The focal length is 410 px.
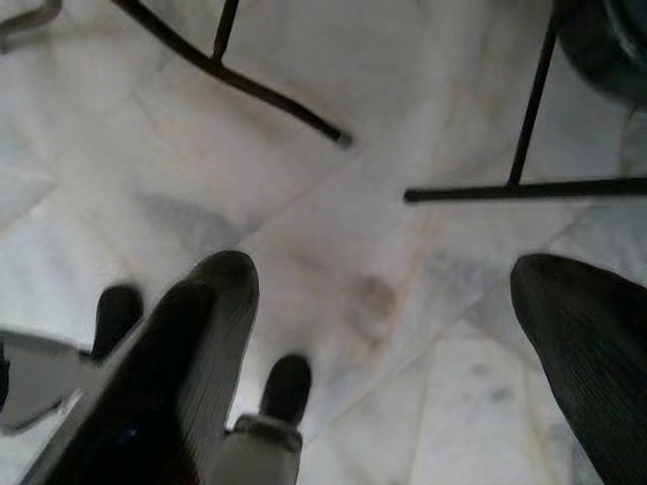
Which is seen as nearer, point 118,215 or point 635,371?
point 635,371

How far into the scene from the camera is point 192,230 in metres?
0.677

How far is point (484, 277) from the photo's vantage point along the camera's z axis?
66.7 cm

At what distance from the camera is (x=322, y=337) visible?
66.0cm

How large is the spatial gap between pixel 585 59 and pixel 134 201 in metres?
0.642

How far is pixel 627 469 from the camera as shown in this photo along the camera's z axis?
0.066 metres

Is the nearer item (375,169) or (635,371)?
(635,371)

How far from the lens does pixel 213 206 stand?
0.680 metres

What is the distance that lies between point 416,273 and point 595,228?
1.039ft

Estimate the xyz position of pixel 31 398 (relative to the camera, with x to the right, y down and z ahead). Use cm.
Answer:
(-29.2, 15.8, 40.8)

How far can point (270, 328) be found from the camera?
662 millimetres

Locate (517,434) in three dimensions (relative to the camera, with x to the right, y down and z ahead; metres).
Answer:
(0.309, 0.310, 0.647)

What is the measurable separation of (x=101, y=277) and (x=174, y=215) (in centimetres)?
15.6

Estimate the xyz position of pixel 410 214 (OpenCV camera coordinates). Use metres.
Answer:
(0.146, -0.042, 0.677)

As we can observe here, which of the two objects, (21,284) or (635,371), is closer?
(635,371)

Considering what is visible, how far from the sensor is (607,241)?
679 mm

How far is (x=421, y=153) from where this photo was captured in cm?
68.7

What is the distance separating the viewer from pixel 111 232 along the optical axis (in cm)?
67.8

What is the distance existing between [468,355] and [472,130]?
376 millimetres

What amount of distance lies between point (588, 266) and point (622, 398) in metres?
0.029
